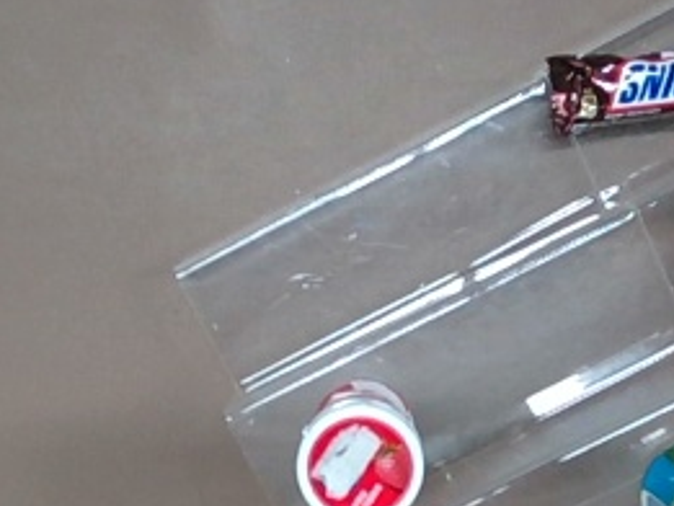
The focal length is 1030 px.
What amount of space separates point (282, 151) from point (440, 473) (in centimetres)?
19.8

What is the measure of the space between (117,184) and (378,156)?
0.471 ft

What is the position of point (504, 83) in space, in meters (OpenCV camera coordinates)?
(0.091, -0.090, 0.564)

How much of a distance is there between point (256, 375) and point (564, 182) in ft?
0.656

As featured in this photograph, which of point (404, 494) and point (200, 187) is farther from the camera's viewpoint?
point (200, 187)

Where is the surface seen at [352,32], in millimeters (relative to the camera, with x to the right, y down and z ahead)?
(9, -117, 568)

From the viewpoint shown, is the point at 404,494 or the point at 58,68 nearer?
the point at 404,494

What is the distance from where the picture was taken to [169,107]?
0.573 m

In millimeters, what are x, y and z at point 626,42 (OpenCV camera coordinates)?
(155, -111, 561)

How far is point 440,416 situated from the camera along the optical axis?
0.568 meters

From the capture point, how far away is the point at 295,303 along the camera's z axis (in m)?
0.571

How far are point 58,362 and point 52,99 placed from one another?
144 mm

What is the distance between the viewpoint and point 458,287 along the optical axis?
56.4 cm

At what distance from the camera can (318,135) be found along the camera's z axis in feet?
1.866

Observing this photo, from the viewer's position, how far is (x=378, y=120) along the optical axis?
1.860 ft

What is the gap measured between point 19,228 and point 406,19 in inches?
9.44

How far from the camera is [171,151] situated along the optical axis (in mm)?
574

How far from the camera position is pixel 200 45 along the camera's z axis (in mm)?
572

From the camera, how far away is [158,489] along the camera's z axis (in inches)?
22.96

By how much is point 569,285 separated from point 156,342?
0.232 metres

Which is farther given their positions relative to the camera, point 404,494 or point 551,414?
point 551,414
